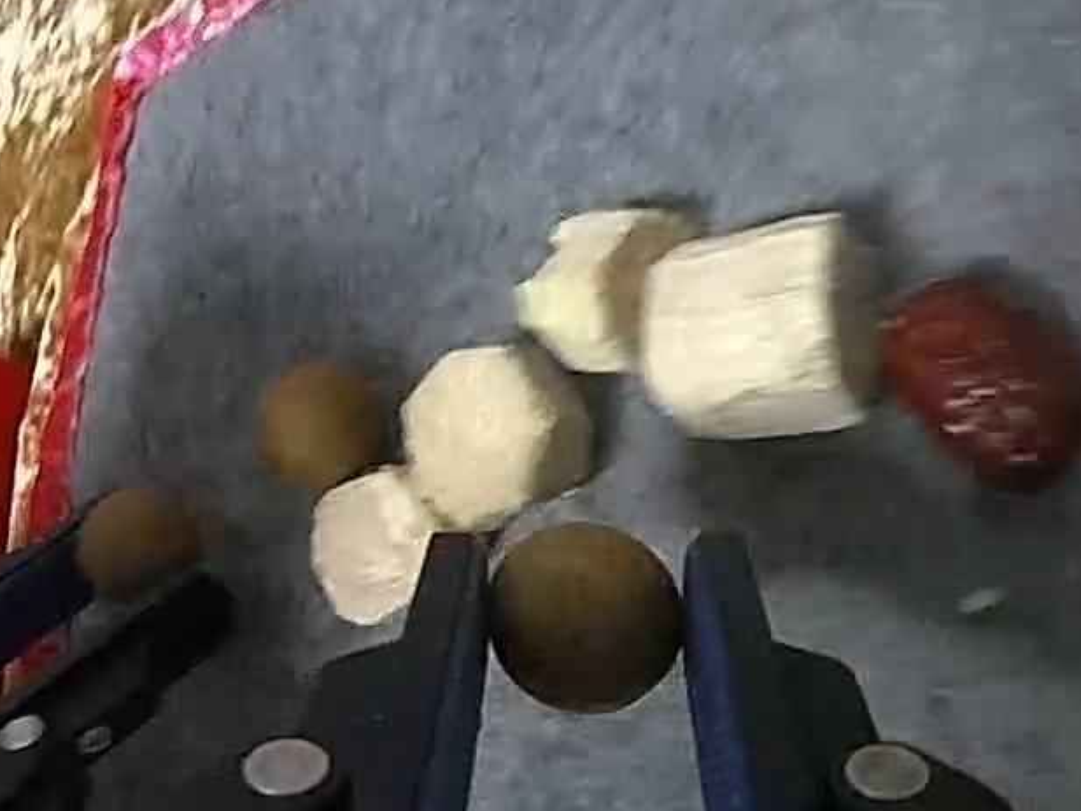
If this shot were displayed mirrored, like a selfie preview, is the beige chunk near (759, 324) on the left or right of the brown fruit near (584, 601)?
Left
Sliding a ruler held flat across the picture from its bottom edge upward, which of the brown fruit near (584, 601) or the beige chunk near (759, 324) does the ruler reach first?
The brown fruit
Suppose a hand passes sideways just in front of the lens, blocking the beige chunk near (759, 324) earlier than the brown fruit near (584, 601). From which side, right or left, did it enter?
Right
